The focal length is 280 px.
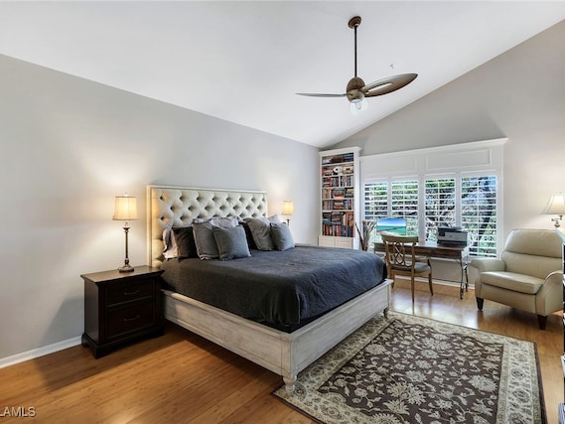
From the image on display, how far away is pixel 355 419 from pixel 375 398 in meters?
0.27

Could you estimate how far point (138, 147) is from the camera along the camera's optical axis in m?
3.26

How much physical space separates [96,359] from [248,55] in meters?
3.32

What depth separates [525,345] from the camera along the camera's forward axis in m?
2.67

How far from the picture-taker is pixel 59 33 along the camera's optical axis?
235 centimetres

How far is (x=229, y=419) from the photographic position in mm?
1794

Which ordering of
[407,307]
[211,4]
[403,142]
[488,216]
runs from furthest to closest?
[403,142] > [488,216] > [407,307] > [211,4]

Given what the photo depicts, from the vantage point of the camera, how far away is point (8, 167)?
2439mm

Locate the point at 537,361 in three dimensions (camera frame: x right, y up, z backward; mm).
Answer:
(2170, -1275, -2387)

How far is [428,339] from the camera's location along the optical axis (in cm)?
282

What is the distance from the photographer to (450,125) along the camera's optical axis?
15.6 feet

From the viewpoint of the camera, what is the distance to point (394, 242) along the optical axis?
3.94 meters

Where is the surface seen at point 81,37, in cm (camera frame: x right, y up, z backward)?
(-171, 149, -243)

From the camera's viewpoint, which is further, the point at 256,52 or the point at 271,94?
the point at 271,94

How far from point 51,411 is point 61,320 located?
3.48 feet

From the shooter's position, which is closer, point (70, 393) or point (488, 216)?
point (70, 393)

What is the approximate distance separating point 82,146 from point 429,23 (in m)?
4.01

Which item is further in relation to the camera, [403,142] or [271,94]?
[403,142]

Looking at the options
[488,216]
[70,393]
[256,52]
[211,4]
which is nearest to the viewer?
[70,393]

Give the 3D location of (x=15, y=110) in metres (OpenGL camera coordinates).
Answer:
(-2.31, 0.87, -2.47)

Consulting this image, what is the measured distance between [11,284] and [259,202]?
10.0 feet

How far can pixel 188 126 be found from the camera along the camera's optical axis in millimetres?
3730

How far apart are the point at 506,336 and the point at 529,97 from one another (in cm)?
343
